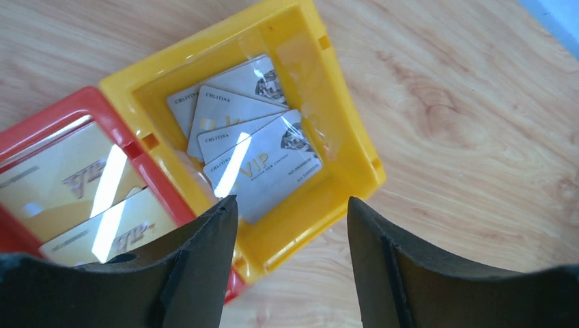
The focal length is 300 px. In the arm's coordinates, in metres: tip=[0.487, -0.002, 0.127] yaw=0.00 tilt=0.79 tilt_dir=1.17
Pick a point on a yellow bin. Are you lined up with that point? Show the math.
Yellow bin: at (316, 82)
Where the gripper would land, going straight down: (246, 167)
Gap right in the picture ≈ 0.036 m
Gap up in the picture ≈ 0.065 m
Picture right, in the arm's axes = (cos(yaw), sin(yaw)) = (cos(0.00), sin(0.00)) = (1.000, 0.000)
Picture up, in the arm's axes = (-sin(yaw), cos(yaw)) = (0.000, 1.000)
Move = gap right × picture right + gap up × picture up = 0.036 × (1.000, 0.000) + 0.065 × (0.000, 1.000) = (0.036, 0.065) m
Target = tip + move = (0.487, -0.002) + (0.036, 0.065) = (0.523, 0.063) m
Length of the move = √(0.036² + 0.065²) = 0.074 m
Lined up (within 0.02 m)? 0.074 ≥ 0.02, so no
